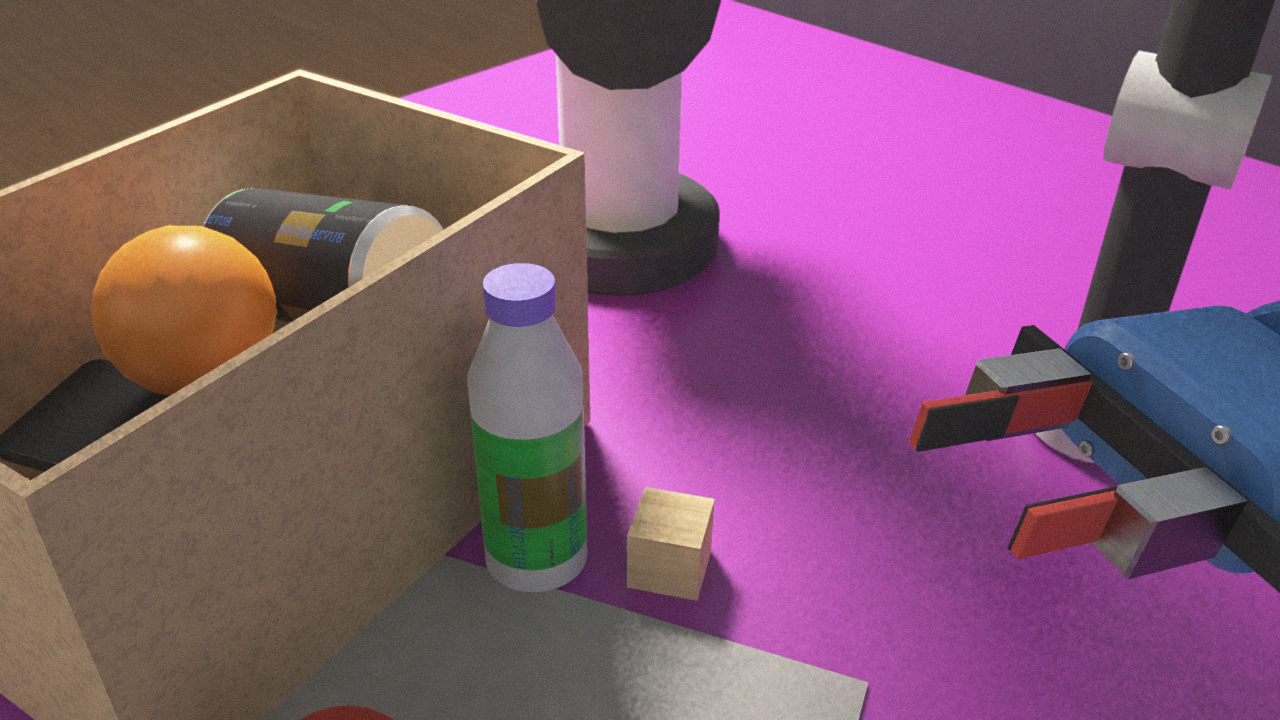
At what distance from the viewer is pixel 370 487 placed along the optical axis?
1.602 ft

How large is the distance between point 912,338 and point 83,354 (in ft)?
1.60

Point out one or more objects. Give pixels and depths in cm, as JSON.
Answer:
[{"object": "bottle", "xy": [528, 434], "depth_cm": 48.1}]

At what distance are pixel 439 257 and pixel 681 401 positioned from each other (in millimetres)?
230

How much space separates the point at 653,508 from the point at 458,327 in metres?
0.13

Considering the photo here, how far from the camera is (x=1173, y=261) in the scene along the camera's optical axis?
1.834 feet

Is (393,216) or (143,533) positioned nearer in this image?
(143,533)

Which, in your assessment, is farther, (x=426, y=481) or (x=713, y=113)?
(x=713, y=113)

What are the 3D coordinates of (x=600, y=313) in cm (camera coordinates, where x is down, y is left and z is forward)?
(-3.1, 2.7, 74.4)

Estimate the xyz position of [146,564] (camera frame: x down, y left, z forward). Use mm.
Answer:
(73, 175, 392)

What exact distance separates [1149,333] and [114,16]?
4232 millimetres

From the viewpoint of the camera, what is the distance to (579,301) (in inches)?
23.25

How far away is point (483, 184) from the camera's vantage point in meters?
0.59

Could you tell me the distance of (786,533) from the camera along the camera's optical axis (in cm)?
57.5

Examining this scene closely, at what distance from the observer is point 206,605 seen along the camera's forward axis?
0.42 meters

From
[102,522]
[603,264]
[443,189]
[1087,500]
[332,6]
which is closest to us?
[1087,500]

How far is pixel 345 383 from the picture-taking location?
452mm

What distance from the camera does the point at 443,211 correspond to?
618 millimetres
